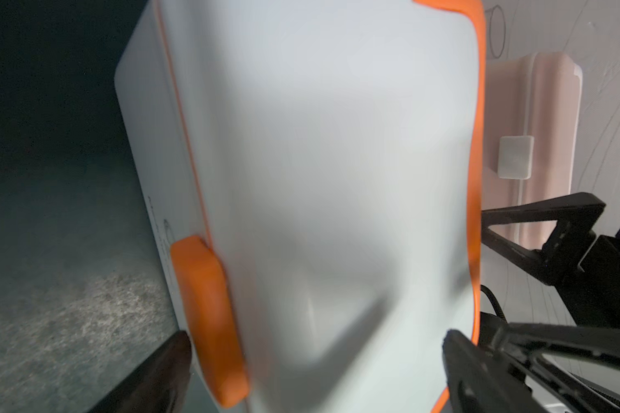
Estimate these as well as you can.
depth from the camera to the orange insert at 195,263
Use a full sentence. The distance between the lens and the orange insert at 195,263 is 8.1 centimetres.
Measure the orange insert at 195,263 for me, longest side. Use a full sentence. Judging from the image, the orange insert at 195,263 is about 5.3 centimetres long.
